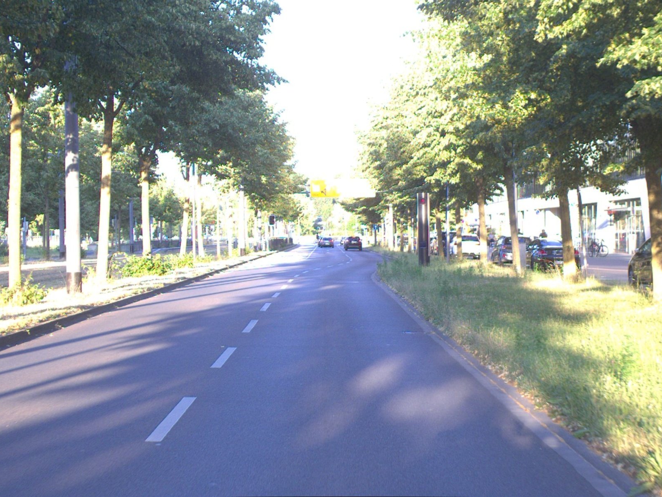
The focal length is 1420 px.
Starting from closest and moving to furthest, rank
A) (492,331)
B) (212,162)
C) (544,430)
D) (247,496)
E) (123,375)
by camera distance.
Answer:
(247,496), (544,430), (123,375), (492,331), (212,162)

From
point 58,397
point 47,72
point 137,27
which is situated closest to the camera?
point 58,397

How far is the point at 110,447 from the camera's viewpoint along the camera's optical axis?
33.0 ft

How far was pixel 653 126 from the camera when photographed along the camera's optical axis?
26403 millimetres

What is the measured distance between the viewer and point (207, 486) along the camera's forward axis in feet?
28.0

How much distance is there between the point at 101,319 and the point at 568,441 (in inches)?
567

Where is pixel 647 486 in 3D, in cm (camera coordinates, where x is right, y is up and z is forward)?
(187, -140, 839)

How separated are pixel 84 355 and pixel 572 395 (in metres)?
7.70

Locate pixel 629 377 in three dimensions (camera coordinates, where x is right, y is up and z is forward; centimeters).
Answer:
(266, -114, 1264)

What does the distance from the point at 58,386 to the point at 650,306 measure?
1493 cm

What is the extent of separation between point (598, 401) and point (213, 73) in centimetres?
2701

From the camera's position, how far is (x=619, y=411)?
10.5 m

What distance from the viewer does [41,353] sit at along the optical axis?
690 inches

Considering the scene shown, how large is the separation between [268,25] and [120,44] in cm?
876

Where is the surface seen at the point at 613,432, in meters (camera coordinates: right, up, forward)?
(1.96, -1.27, 9.84)

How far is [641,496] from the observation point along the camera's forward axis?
8200mm

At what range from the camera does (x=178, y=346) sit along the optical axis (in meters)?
18.7

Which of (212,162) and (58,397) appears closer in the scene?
(58,397)

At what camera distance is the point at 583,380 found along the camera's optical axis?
1156 cm

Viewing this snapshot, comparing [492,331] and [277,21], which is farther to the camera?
[277,21]

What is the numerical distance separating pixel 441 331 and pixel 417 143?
32048 millimetres

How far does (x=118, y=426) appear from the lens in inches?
436
